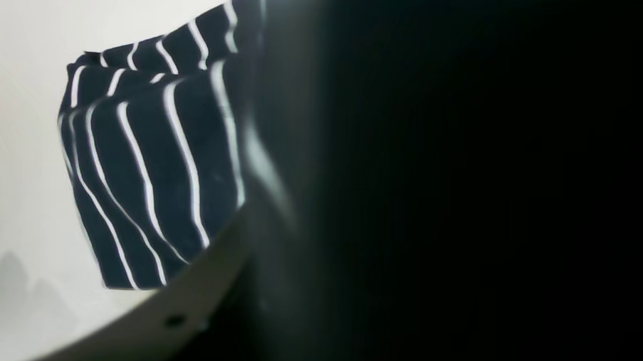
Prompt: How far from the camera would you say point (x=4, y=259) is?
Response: Close to 38.8 cm.

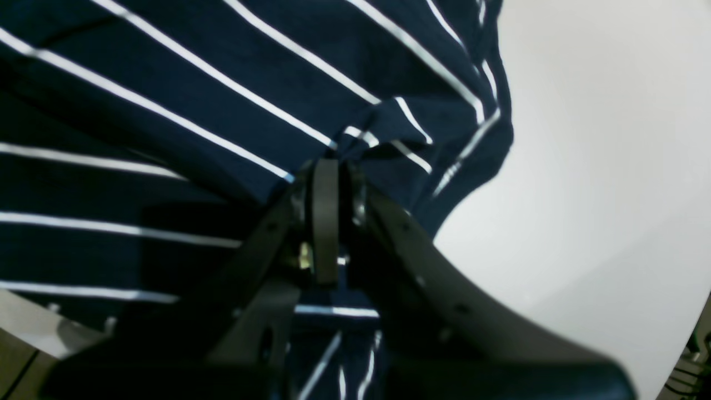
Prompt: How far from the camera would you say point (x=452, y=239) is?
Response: Close to 19.4 cm.

